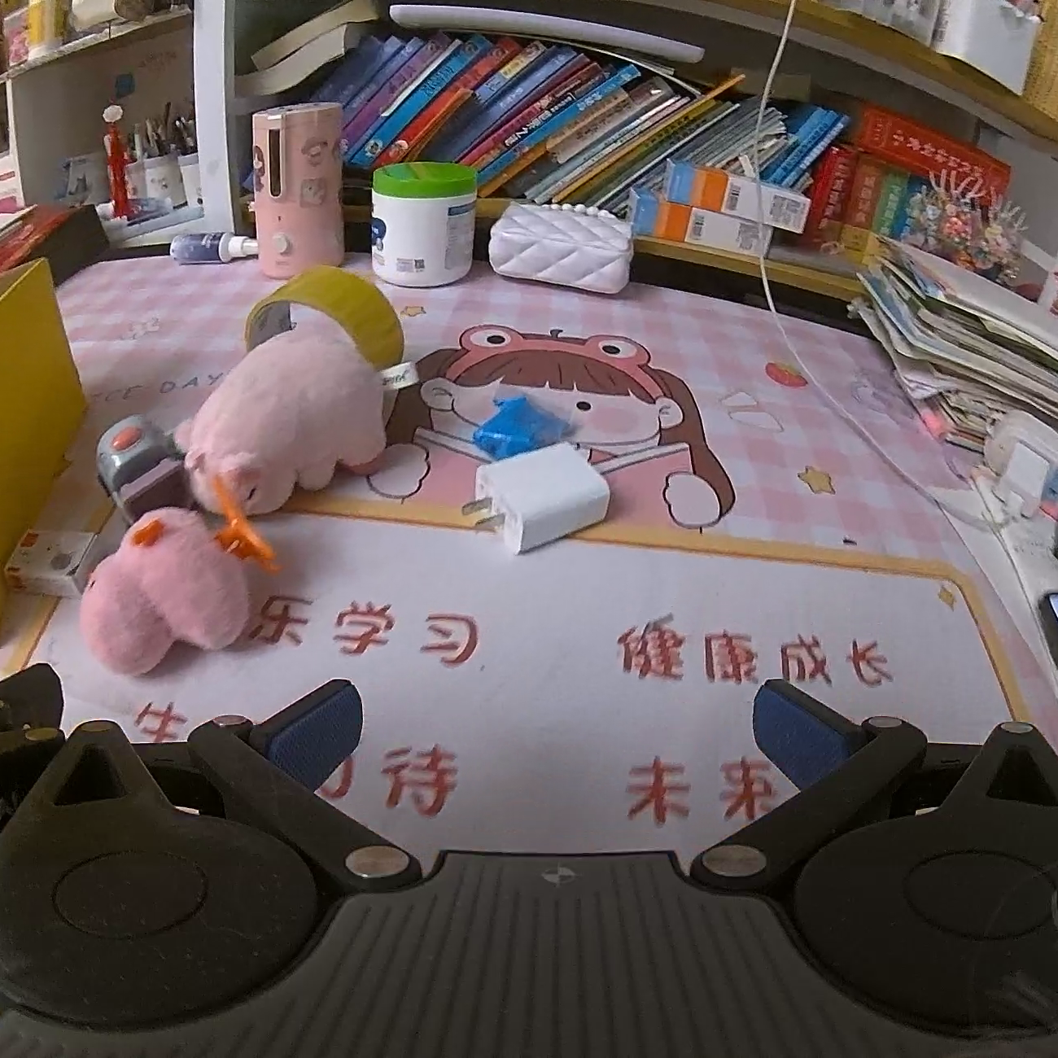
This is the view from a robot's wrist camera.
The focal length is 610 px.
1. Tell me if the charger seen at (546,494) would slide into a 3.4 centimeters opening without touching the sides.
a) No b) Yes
a
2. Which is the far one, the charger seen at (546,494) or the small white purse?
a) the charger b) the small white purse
b
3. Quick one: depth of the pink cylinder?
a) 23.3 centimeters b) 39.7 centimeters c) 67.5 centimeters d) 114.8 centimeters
b
